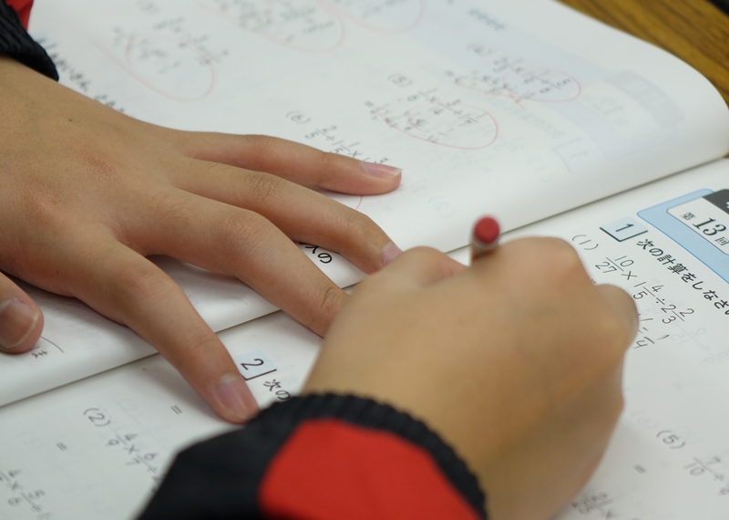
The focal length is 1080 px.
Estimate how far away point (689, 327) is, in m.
0.439
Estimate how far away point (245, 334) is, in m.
0.443
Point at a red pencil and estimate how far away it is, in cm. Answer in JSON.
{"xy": [484, 237], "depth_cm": 32.5}
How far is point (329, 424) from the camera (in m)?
0.300
